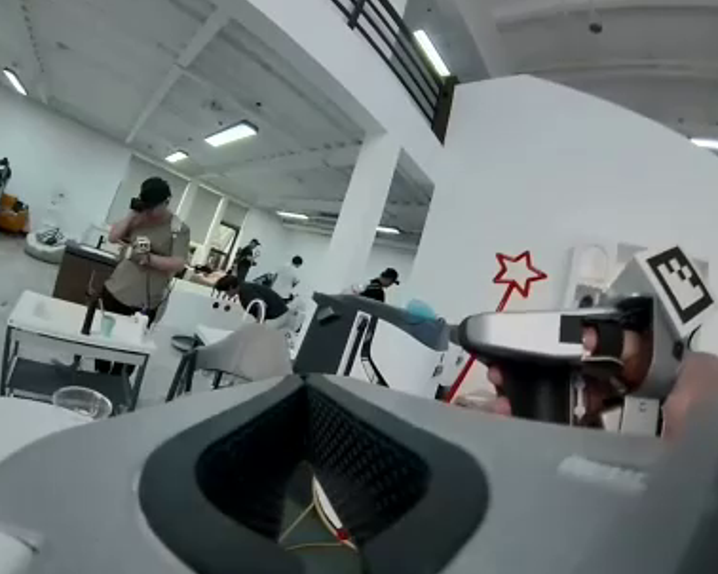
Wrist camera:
Q: Depth estimate for point [137, 299], please. (Unit: m) Tell me briefly.
A: From the lens, point [137, 299] is about 1.54m away.
Q: What's farther from the viewpoint: point [386, 21] or point [435, 358]? Tell me briefly.
A: Measured from the camera, the farther of point [386, 21] and point [435, 358] is point [386, 21].
Q: distance from camera to point [261, 67] in m? Tell me briefly.
A: In this image, the depth of point [261, 67] is roughly 1.88m.
Q: How far would I have to move to get from point [137, 299] to point [435, 358] in a straight line in m? Tell me briefly.
A: As the crow flies, point [137, 299] to point [435, 358] is 1.83m.
Q: How long would a straight line from point [261, 67] to point [386, 21] be in m? Tell me briefly.
A: Point [261, 67] and point [386, 21] are 1.30m apart.
